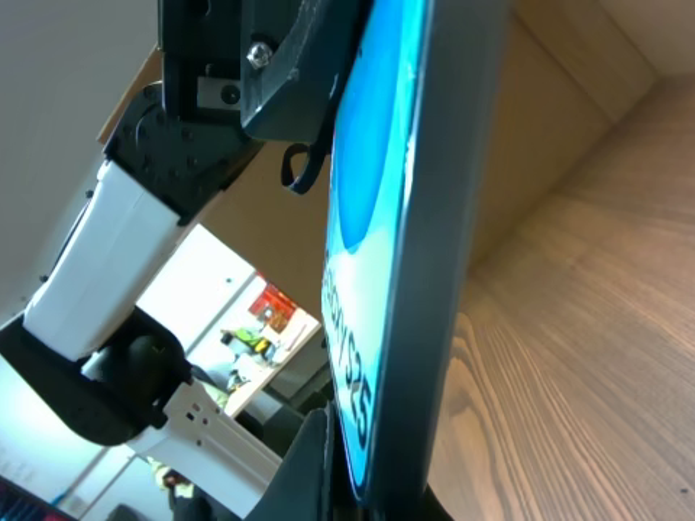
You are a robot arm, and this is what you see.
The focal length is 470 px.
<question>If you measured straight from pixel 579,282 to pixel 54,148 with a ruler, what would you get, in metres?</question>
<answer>My estimate is 2.480 metres.</answer>
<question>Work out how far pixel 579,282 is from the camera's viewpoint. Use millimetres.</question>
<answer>Its depth is about 645 millimetres.</answer>
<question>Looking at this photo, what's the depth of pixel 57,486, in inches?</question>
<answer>I'd estimate 118.3 inches.</answer>
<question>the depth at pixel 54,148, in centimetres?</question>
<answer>Approximately 229.4 centimetres.</answer>
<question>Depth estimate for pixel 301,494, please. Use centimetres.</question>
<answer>Roughly 6.1 centimetres.</answer>
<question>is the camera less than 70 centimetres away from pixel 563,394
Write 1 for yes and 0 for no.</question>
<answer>1</answer>
